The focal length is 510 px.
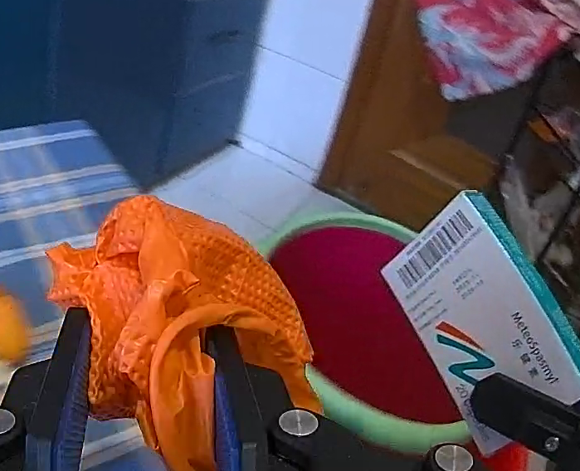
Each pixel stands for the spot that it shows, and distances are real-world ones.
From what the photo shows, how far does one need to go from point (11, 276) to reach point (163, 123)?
0.942m

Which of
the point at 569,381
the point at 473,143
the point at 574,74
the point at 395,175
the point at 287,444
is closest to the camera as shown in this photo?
the point at 287,444

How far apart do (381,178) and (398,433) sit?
1199 millimetres

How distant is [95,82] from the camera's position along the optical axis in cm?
89.5

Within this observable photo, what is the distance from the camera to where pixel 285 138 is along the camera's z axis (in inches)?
60.92

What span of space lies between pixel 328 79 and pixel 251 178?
36.8 centimetres

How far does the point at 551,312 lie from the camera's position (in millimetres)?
162

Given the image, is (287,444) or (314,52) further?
(314,52)

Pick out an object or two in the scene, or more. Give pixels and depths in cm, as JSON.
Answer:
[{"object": "bin", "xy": [364, 347], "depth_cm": 56.3}, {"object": "table", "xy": [16, 172], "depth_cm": 38.0}, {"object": "glove", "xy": [165, 305], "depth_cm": 10.4}]

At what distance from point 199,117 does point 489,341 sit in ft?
4.080

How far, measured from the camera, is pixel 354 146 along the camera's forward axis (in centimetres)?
145.4

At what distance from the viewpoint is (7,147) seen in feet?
1.327

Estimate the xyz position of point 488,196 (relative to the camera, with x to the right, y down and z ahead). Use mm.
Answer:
(526, -88, 1272)

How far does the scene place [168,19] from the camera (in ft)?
3.261

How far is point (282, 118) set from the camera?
4.975 ft

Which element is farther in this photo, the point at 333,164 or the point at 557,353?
the point at 333,164

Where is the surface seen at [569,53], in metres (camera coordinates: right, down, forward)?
(0.680, -0.387, 1.015)

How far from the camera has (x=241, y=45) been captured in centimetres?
133.5
